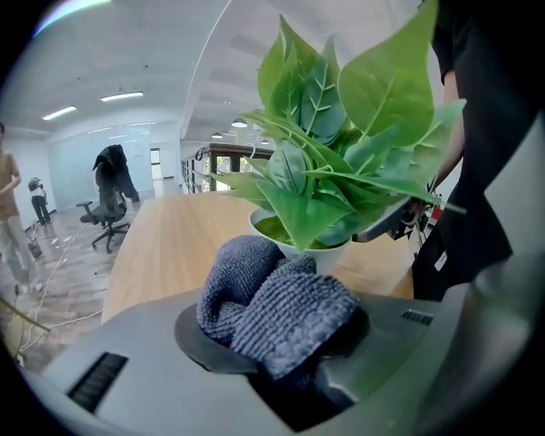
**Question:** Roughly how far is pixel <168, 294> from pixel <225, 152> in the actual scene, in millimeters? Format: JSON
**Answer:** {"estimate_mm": 780}

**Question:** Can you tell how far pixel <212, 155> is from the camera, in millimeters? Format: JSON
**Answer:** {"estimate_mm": 674}

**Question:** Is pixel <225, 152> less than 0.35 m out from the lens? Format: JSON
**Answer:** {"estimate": false}

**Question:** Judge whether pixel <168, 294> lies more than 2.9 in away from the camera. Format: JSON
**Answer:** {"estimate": true}

